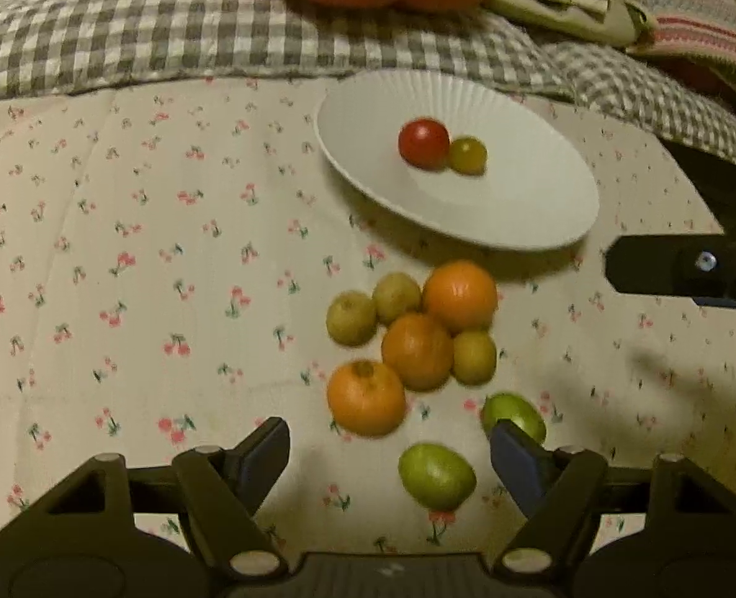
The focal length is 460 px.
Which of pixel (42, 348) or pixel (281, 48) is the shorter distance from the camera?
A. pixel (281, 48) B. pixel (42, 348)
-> B.
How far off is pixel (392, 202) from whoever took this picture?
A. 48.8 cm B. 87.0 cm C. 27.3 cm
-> C.
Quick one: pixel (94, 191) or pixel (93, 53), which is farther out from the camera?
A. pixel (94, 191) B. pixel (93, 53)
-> B.
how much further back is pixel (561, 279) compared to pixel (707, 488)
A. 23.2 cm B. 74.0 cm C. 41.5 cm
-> A.
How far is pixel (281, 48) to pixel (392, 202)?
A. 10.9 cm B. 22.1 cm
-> B.
